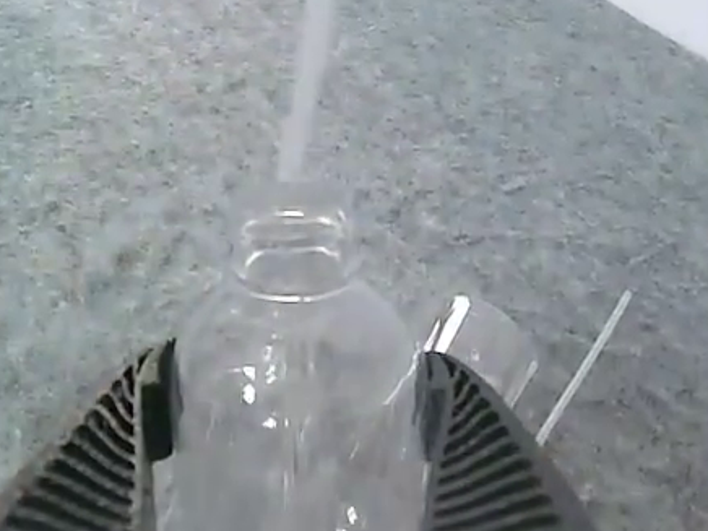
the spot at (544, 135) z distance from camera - 37.1 centimetres.
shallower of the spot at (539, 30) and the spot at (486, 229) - The spot at (486, 229).
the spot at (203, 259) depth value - 28.7 centimetres.
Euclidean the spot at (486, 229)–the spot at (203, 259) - 12.4 centimetres.
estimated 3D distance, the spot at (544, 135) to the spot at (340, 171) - 11.3 centimetres.
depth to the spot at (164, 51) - 36.4 centimetres.
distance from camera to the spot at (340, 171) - 33.0 centimetres.
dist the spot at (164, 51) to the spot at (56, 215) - 11.9 centimetres.
